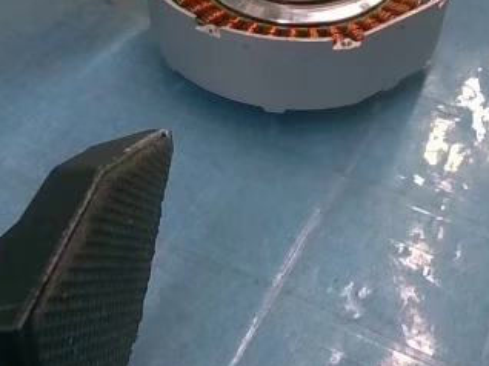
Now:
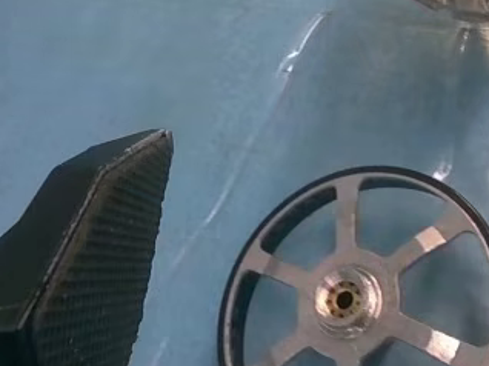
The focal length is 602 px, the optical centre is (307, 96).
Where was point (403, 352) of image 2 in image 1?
out of view
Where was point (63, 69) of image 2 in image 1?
out of view
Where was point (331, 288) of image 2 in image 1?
out of view
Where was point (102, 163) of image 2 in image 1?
on the gripper
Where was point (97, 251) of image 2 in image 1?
on the gripper
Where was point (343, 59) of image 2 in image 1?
out of view
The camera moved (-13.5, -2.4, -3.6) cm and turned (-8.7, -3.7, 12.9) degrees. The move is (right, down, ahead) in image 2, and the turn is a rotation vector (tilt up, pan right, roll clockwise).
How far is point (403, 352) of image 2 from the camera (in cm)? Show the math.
Same point in image 1: out of view, so can't triangulate
Depth by eye ≈ 17.6 cm
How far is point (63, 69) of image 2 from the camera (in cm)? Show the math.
Same point in image 1: out of view, so can't triangulate
Depth by eye ≈ 27.5 cm
